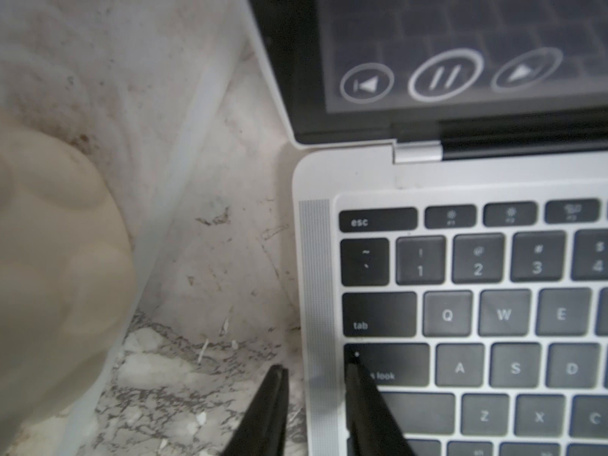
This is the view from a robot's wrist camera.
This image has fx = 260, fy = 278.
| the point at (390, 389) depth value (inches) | 3.6 |
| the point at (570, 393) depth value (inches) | 3.3 |
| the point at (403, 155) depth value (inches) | 3.2 |
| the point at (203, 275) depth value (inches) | 4.1 |
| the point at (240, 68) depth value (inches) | 3.6 |
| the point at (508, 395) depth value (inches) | 3.5 |
